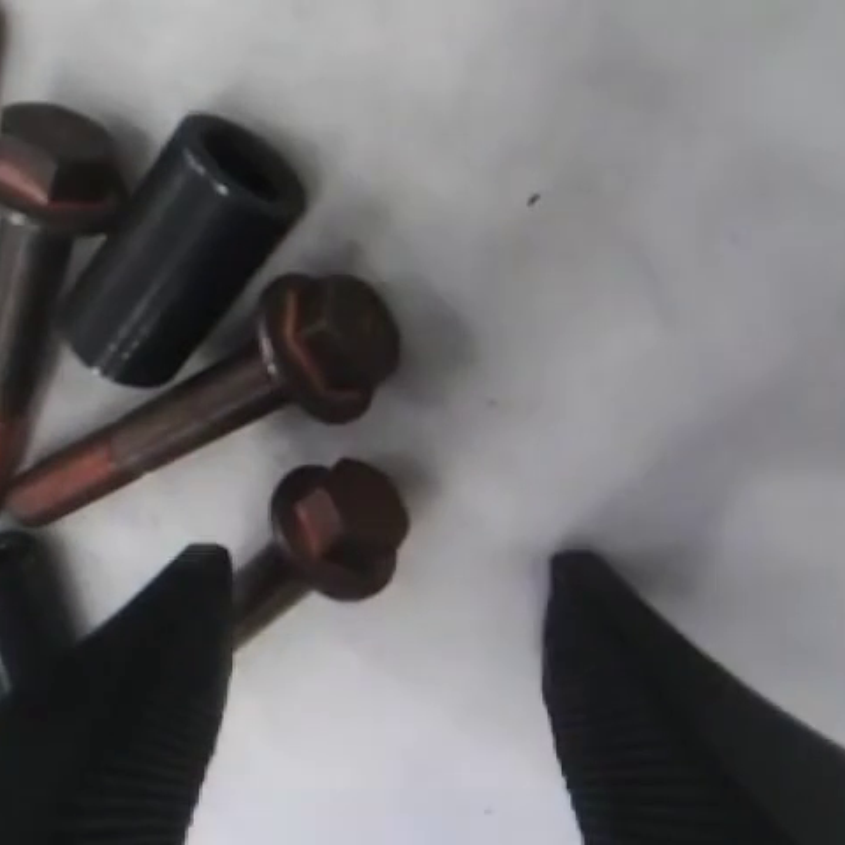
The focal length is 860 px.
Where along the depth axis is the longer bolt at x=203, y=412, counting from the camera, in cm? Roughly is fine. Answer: It's 12 cm away.
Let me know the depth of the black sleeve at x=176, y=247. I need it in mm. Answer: It's 104 mm away.
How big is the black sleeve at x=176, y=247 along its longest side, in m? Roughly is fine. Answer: That's around 0.04 m.
